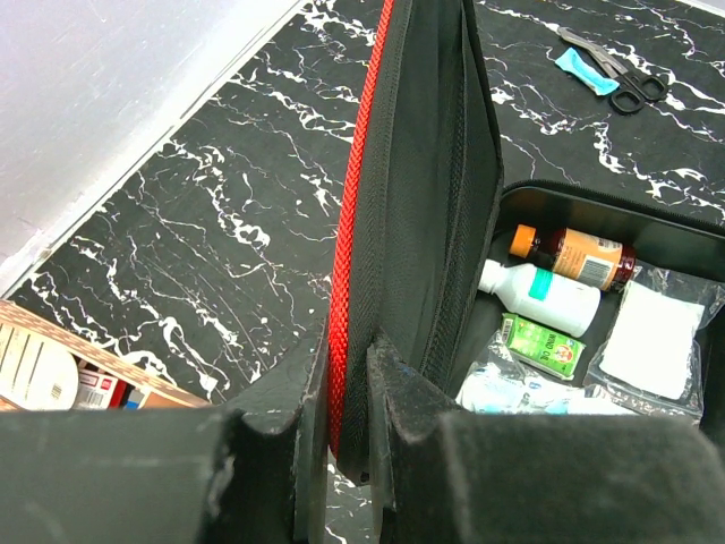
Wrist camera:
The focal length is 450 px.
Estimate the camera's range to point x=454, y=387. Maybe 14.5 inches.
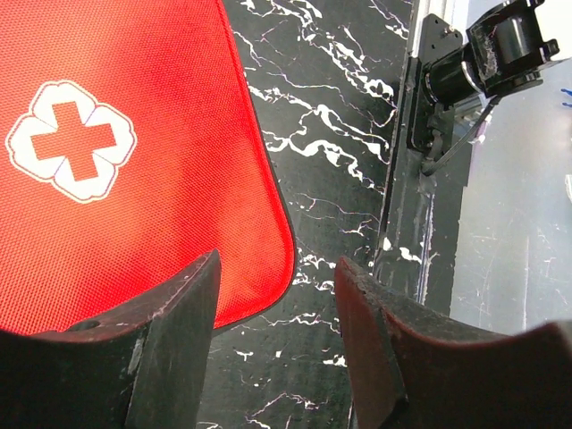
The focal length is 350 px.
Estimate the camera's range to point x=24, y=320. Maybe 6.7 inches.
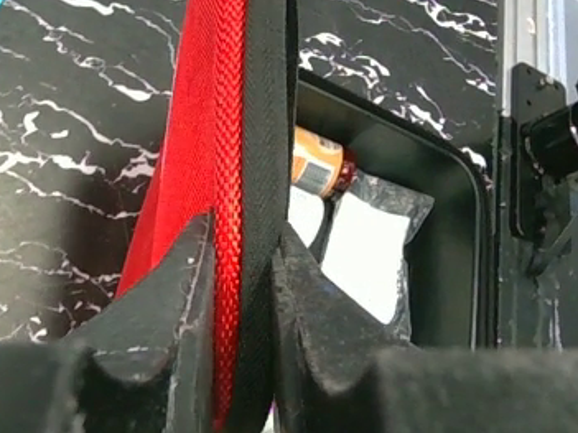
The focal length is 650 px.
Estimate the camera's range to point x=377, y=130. Maybe 18.4 inches.
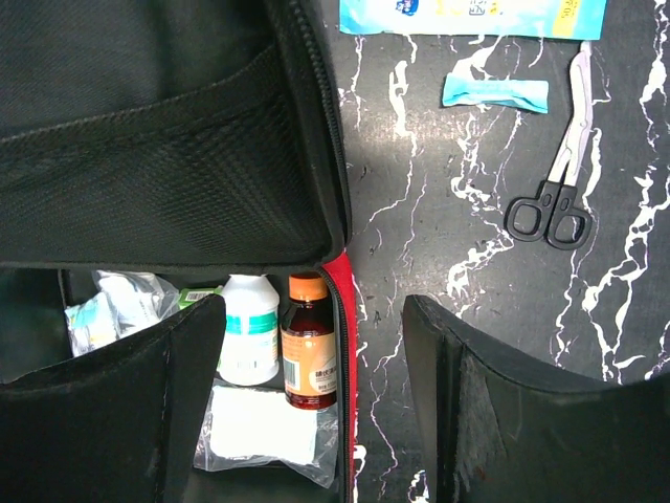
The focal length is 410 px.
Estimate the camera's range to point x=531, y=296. Maybe 12.9 inches.
